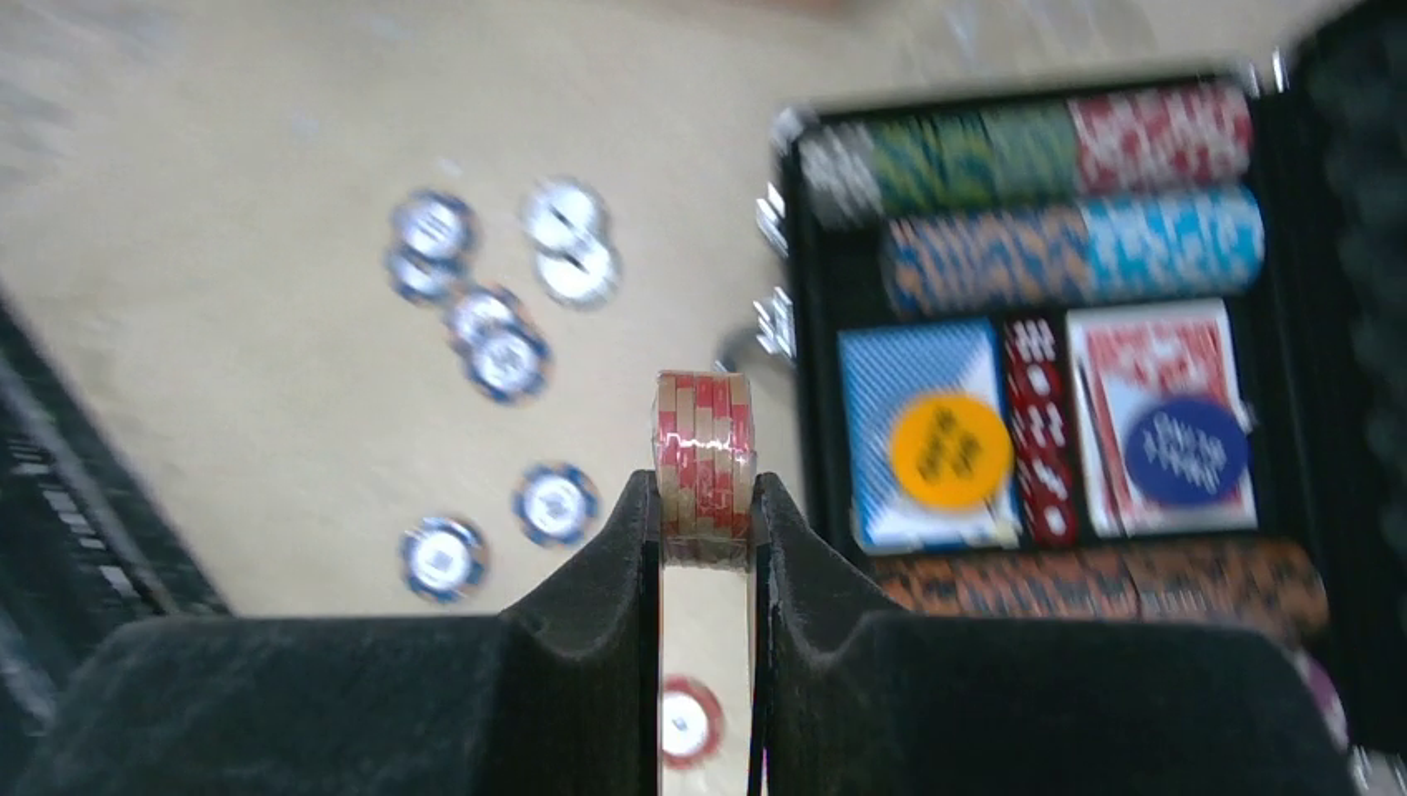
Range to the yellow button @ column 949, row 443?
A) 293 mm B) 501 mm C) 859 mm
A)
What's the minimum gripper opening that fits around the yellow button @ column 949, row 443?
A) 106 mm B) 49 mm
B)
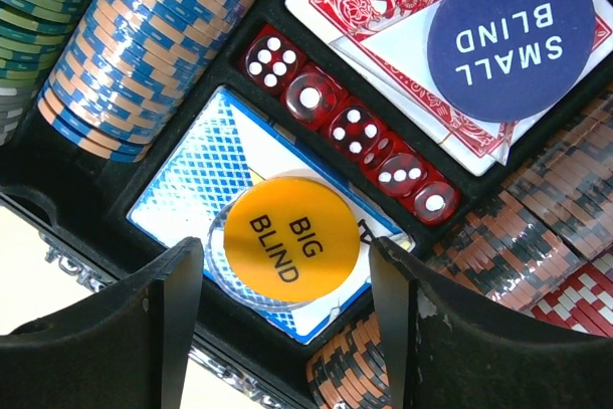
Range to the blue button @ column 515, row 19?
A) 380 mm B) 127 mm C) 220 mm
B)
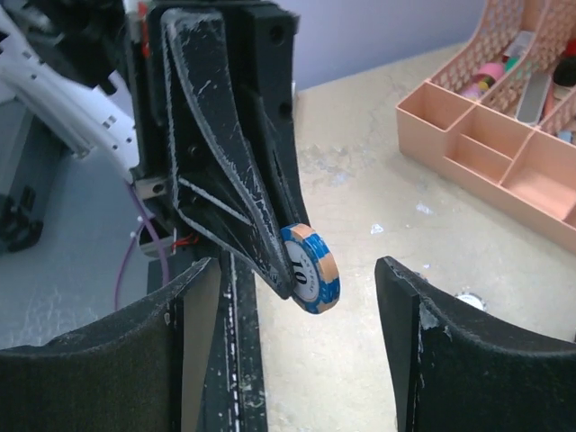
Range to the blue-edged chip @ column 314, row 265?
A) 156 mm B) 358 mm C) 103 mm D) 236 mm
A)
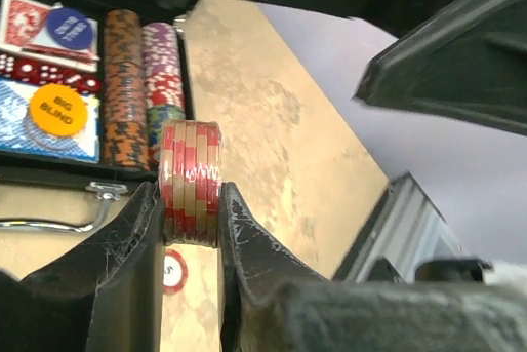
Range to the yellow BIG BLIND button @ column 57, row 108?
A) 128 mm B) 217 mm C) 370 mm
C)
